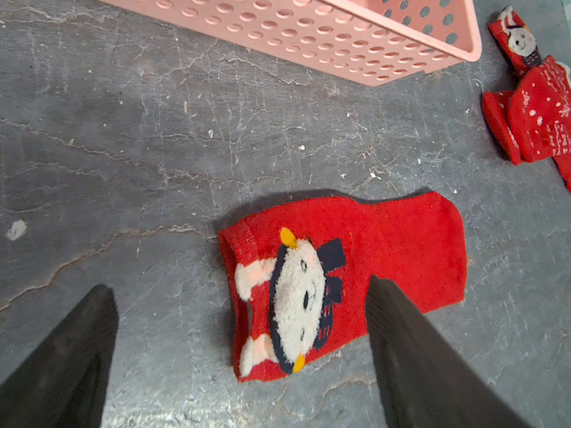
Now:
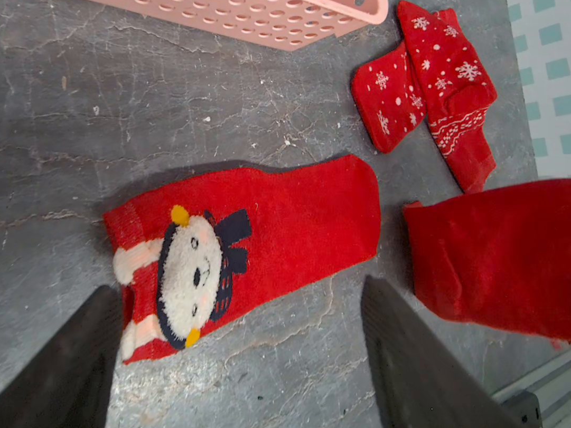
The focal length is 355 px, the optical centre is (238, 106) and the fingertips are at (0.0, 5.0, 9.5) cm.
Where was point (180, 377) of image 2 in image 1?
[283, 404]
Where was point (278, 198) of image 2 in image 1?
[370, 230]
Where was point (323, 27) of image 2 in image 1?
[415, 64]
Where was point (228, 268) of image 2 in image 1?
[329, 295]
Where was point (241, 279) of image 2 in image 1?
[337, 309]
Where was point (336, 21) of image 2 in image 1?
[430, 58]
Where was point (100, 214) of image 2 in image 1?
[215, 231]
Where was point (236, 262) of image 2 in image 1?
[334, 290]
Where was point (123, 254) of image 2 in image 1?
[243, 270]
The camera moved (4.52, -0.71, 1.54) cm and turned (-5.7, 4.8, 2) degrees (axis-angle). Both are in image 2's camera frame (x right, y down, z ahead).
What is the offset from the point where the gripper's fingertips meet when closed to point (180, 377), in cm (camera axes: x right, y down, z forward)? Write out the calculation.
Match in image 1: (283, 404)
Lens distortion: small
Without the rotation = (283, 404) rotated by (5.7, -4.8, -2) degrees = (260, 345)
Shift in x = 260 - 180 = 80 px
Pixels from centre = 260 - 238 = 22 px
Depth = (focal length * move right - pixels from centre * move ahead) / shift = (355 * 4.52 - 22 * 1.54) / 80 = (1604.6 - 33.88) / 80 = 1570.72 / 80 = 19.6 cm
Right of the camera: about -3.2 cm
Down from the camera: about 14.0 cm
Offset = (right, down, depth) - fingertips = (-3.2, 14.0, 19.6) - (0.0, 5.0, 9.5) = (-3.2, 9.0, 10.1) cm
Between the fingers? no
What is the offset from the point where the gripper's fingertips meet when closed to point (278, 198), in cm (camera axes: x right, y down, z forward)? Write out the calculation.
Match in image 1: (370, 230)
Lens distortion: small
Without the rotation = (370, 230) rotated by (5.7, -4.8, -2) degrees = (337, 185)
Shift in x = 337 - 278 = 59 px
Pixels from centre = 337 - 238 = 99 px
Depth = (focal length * move right - pixels from centre * move ahead) / shift = (355 * 4.52 - 99 * 1.54) / 59 = (1604.6 - 152.46) / 59 = 1452.14 / 59 = 24.6 cm
Right of the camera: about 2.7 cm
Down from the camera: about 6.0 cm
Offset = (right, down, depth) - fingertips = (2.7, 6.0, 24.6) - (0.0, 5.0, 9.5) = (2.7, 1.0, 15.1) cm
Between the fingers? no
